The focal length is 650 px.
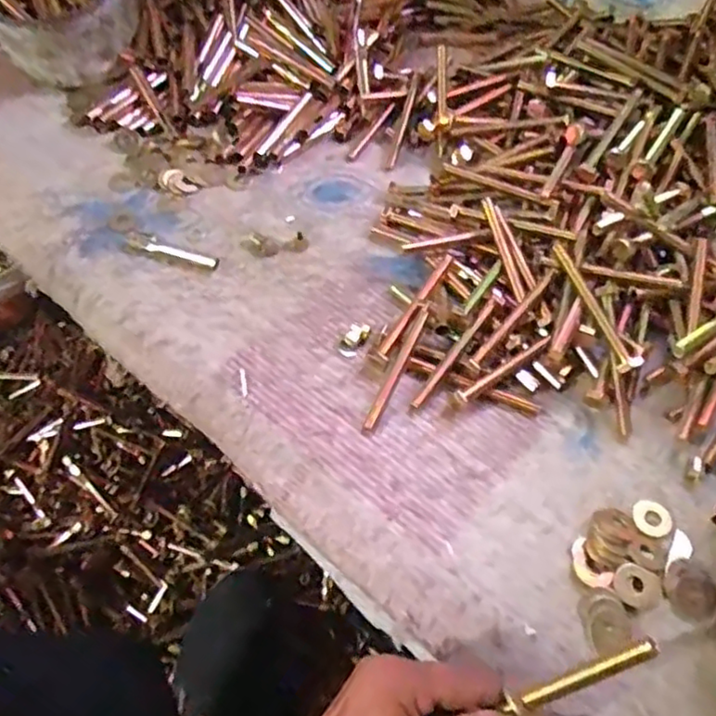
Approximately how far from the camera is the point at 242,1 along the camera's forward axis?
2.170ft

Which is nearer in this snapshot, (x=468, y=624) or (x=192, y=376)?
(x=468, y=624)

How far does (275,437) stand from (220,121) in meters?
0.349

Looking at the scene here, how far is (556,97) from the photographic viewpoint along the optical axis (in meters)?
0.563

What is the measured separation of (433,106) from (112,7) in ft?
1.062

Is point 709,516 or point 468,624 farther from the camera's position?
point 709,516

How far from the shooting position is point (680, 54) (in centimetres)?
61.6

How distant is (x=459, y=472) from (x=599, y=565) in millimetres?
101

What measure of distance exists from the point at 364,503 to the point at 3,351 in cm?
78.6

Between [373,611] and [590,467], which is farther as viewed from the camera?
[590,467]

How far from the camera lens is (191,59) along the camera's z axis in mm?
641

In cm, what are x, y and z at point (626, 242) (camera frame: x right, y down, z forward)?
(19.8, -8.5, 47.7)

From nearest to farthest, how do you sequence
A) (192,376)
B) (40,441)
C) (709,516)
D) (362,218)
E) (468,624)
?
(468,624) → (709,516) → (192,376) → (362,218) → (40,441)

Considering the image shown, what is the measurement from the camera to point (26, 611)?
0.710m

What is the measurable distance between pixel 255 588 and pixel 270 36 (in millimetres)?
616

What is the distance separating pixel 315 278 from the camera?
539mm

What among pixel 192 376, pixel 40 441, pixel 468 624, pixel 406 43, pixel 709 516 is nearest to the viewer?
pixel 468 624

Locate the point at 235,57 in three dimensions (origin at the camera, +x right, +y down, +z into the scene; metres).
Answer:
(-0.123, -0.299, 0.644)

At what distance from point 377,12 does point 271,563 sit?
64.1 centimetres

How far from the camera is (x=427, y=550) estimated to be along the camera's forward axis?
39.5 centimetres

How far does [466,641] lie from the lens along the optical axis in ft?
1.215

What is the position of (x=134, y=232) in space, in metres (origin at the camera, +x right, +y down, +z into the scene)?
(-0.197, -0.111, 0.571)

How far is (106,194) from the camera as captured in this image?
0.608 m
